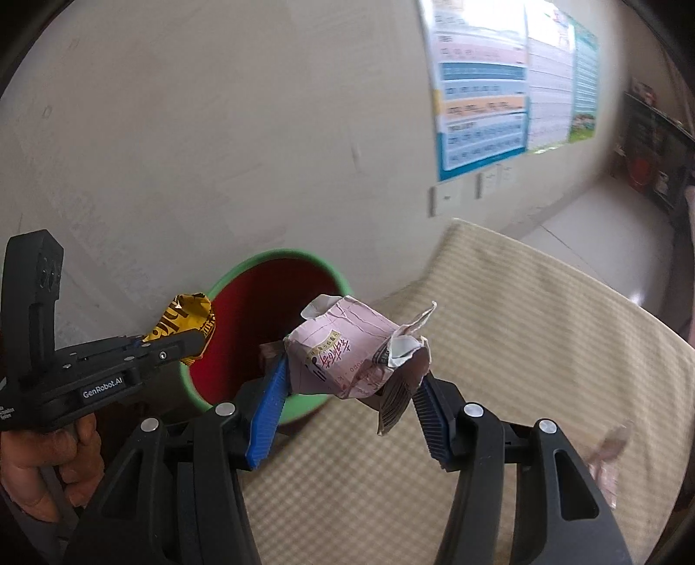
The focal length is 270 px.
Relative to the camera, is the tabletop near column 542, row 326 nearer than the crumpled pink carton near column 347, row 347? Nope.
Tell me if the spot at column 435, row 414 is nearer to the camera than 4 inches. Yep.
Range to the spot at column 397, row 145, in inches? 18.0 inches.
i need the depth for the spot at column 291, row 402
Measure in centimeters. 22.9 centimeters.
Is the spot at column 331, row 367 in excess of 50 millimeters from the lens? Yep.
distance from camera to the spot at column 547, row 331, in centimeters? 24.7 centimeters.
